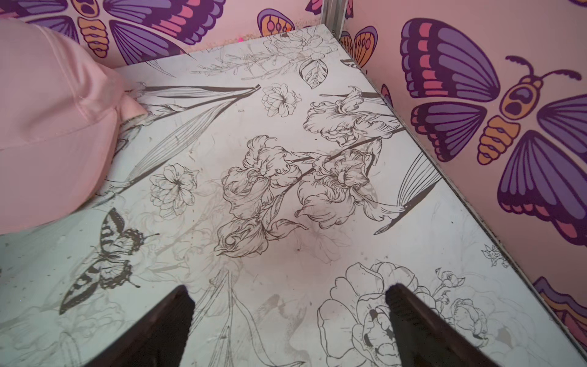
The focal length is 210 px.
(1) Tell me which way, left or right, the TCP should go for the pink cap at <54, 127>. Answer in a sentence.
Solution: The lateral correction needed for the pink cap at <54, 127> is to the left.
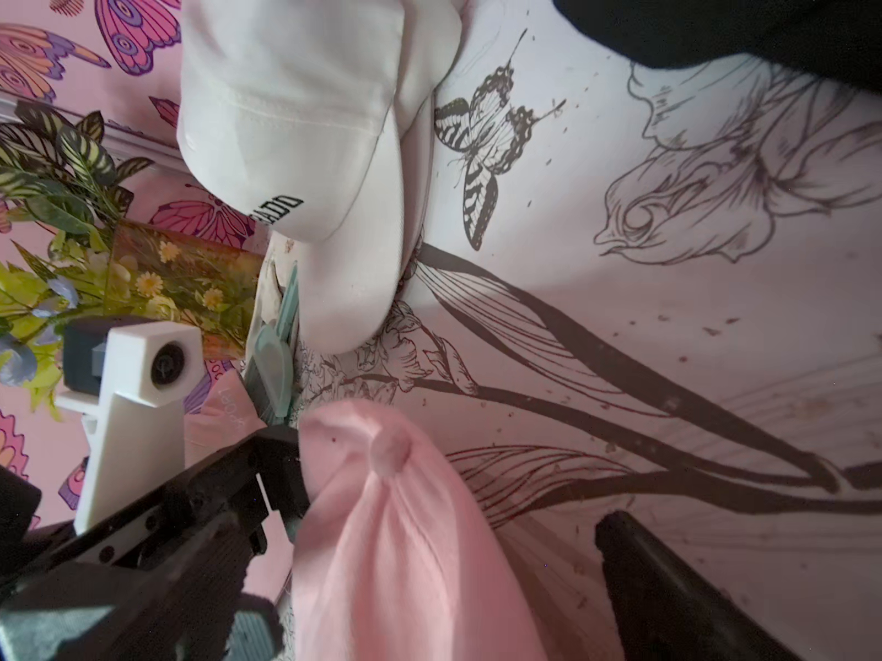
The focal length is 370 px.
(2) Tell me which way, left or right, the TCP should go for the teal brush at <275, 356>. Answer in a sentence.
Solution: The lateral correction needed for the teal brush at <275, 356> is to the left.
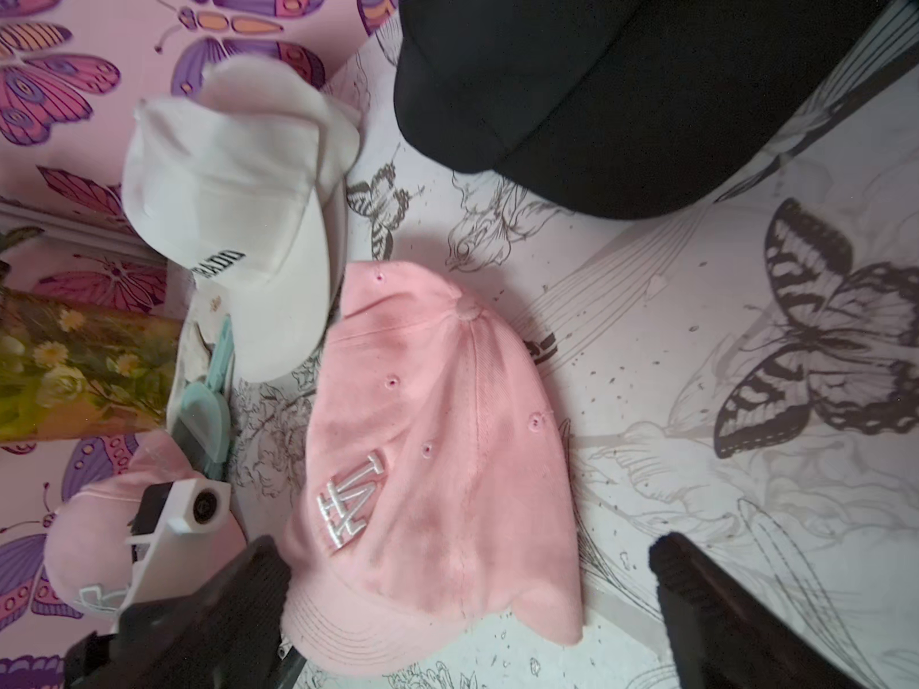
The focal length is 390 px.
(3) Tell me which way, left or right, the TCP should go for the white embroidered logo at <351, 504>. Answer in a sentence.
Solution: The lateral correction needed for the white embroidered logo at <351, 504> is to the left.
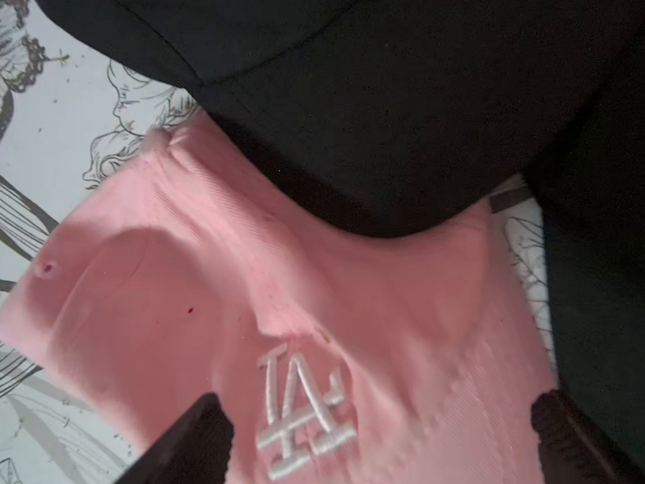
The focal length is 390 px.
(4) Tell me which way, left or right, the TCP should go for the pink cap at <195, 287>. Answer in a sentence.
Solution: The lateral correction needed for the pink cap at <195, 287> is to the left.
